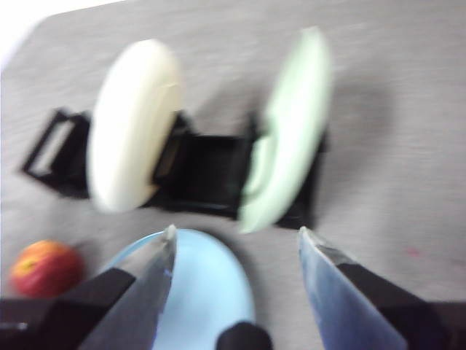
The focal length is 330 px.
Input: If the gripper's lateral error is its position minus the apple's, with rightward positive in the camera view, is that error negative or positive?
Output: positive
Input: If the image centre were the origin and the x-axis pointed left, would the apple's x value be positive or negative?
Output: positive
